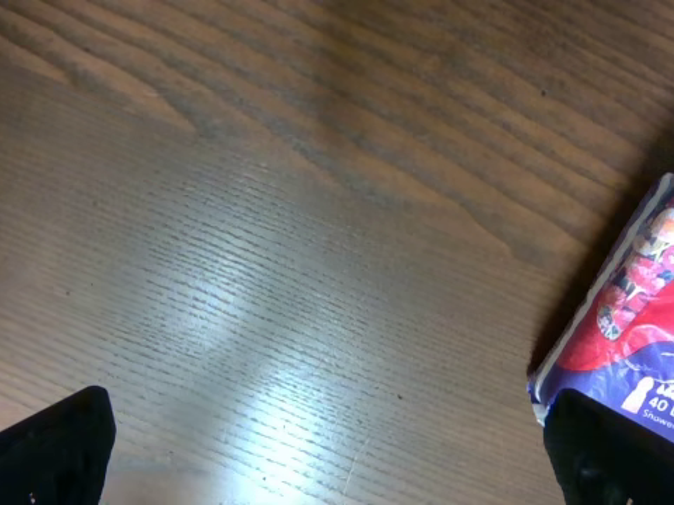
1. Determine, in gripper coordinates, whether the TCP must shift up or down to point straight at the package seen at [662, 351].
down
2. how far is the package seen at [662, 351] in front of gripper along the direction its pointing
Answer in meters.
around 0.069 meters
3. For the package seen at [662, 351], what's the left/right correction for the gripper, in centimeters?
right 13.0 centimeters
